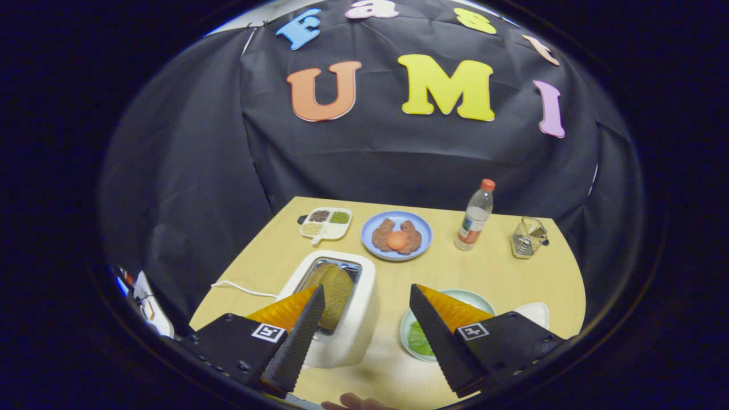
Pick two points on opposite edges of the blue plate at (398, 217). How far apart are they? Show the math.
Real span ≈ 20.6 cm
Edges: (361, 236), (431, 236)
Span in the image = 431 − 361 = 70 px
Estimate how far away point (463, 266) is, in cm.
41.6
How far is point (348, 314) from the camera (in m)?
0.182
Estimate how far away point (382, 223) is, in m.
0.565
